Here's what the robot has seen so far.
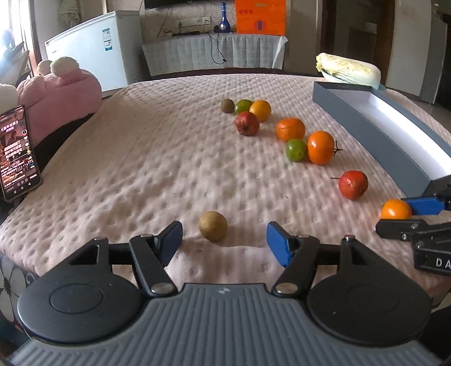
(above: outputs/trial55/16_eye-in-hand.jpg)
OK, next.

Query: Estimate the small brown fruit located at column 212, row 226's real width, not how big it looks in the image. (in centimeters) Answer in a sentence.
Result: The true width of the small brown fruit located at column 212, row 226 is 2.3 centimeters.
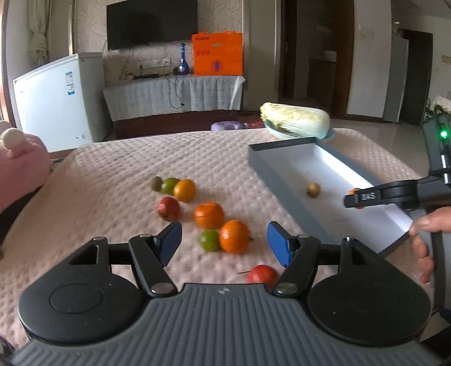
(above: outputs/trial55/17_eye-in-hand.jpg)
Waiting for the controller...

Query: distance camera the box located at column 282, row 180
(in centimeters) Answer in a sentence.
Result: From the viewpoint of this photo, the box located at column 282, row 180 is 29.9 centimeters away.
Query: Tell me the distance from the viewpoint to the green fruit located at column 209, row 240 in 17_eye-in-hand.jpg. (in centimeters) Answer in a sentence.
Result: The picture puts the green fruit located at column 209, row 240 in 17_eye-in-hand.jpg at a depth of 23.8 centimeters.
